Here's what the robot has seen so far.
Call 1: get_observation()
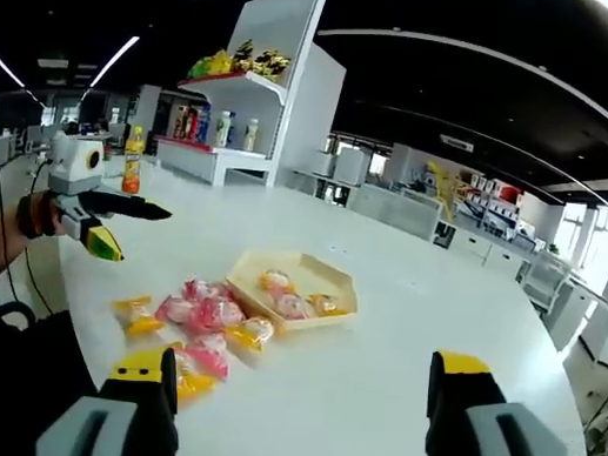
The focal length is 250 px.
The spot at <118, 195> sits twenty-eight centimetres from the camera.
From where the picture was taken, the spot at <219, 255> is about forty-six centimetres away.
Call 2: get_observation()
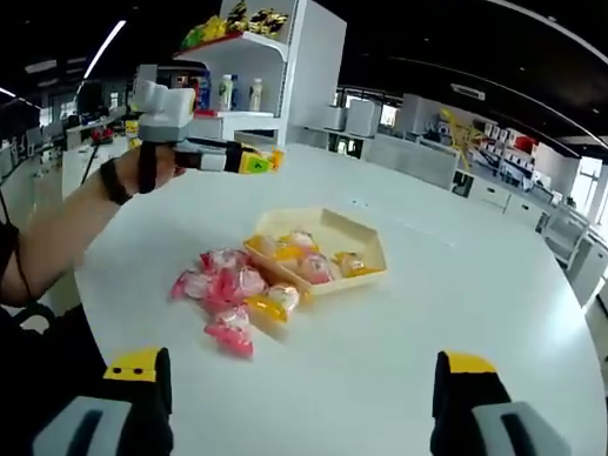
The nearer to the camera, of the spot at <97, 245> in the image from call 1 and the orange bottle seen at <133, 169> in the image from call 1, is the spot at <97, 245> in the image from call 1.
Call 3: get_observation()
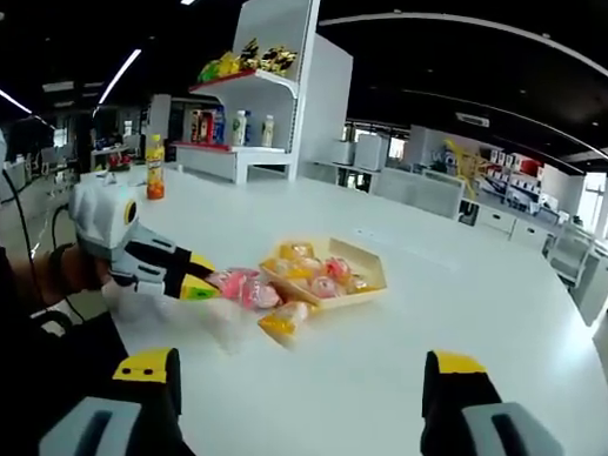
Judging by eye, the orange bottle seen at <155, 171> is seventy centimetres from the camera.
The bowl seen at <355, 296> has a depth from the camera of thirty-three centimetres.
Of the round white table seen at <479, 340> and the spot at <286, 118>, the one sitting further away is the spot at <286, 118>.
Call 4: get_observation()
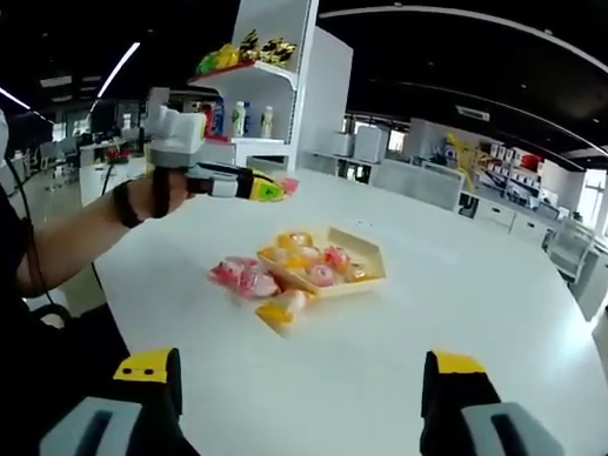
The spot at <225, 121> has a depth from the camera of one hundred nineteen centimetres.
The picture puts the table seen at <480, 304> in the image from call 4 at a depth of thirty-four centimetres.
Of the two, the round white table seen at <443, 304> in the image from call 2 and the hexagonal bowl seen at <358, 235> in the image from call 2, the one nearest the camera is the round white table.
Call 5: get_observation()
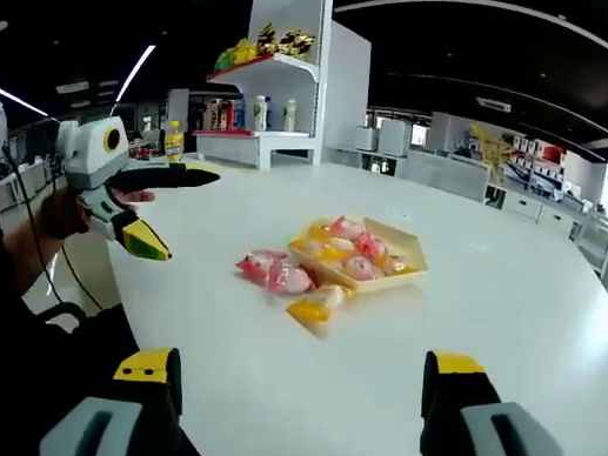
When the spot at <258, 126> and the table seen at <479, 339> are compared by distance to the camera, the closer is the table seen at <479, 339>.
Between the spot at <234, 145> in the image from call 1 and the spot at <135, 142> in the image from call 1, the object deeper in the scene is the spot at <234, 145> in the image from call 1.
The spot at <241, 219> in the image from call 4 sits fifty-eight centimetres from the camera.
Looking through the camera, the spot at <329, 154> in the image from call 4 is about two hundred ninety-one centimetres away.
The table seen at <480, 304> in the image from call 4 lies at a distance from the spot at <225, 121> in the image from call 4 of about one hundred thirty-three centimetres.
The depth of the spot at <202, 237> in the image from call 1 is fifty-one centimetres.
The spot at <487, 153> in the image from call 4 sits five hundred eight centimetres from the camera.
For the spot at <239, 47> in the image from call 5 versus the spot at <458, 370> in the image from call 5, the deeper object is the spot at <239, 47> in the image from call 5.
